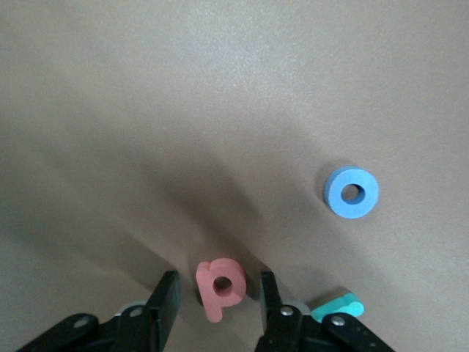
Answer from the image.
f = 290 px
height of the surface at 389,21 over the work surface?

about 0.0 centimeters

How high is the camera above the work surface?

about 14.0 centimeters

